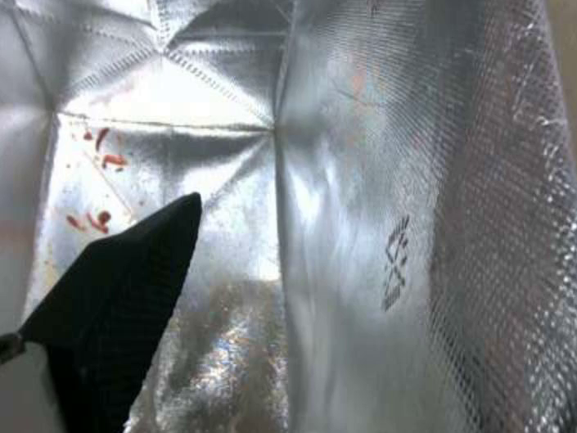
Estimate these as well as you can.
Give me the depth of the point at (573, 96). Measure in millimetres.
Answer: 442
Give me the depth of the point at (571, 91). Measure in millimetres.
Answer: 446
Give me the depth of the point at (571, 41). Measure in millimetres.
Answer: 481
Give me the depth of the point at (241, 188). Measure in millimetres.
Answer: 337
